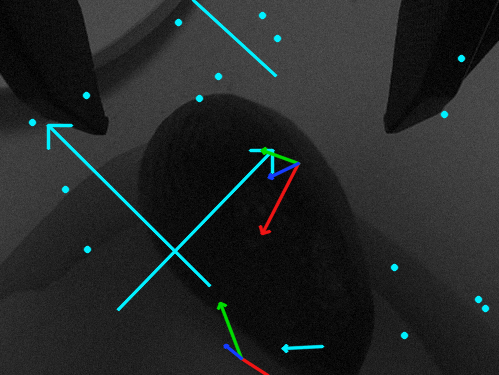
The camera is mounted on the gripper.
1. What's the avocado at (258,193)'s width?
5.7 centimetres
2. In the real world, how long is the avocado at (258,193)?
9.6 centimetres
